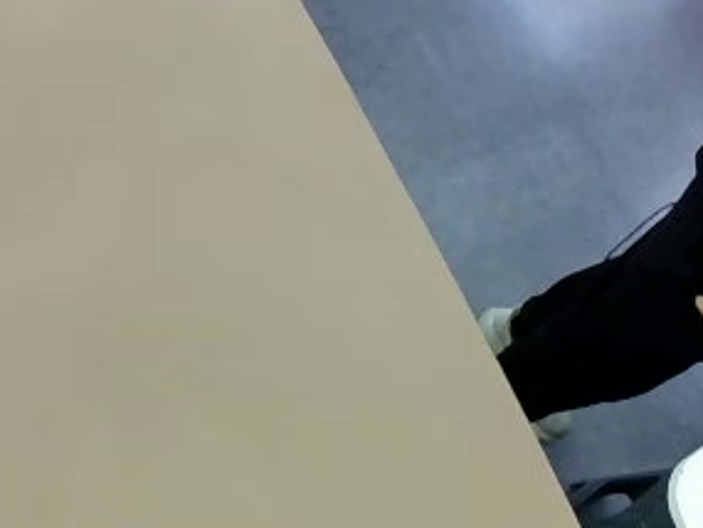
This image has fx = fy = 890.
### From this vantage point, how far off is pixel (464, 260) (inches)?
Approximately 80.1 in.

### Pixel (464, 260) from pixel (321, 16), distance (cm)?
Looks like 71.1 cm.

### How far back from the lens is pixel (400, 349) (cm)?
I'd say 85.3 cm.

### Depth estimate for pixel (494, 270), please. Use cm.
That's 205.4 cm.

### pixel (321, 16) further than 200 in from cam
no

